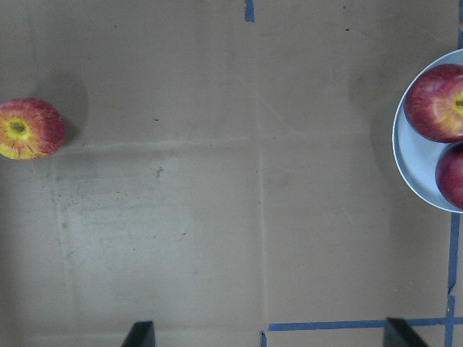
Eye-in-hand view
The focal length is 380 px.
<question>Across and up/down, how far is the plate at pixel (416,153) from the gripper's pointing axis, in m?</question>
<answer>The in-plane displacement from the gripper axis to the plate at pixel (416,153) amounts to 0.187 metres right and 0.076 metres up.</answer>
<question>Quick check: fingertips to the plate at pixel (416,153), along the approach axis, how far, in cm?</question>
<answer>About 27.6 centimetres.</answer>
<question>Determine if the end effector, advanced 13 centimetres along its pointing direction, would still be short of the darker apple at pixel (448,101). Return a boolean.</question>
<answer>True</answer>
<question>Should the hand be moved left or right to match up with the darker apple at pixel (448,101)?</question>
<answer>The darker apple at pixel (448,101)? right.</answer>
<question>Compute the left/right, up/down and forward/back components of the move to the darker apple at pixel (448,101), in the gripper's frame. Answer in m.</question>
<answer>The hand-frame displacement from the fingertips to the darker apple at pixel (448,101) is 0.186 metres right, 0.126 metres up and 0.213 metres forward.</answer>
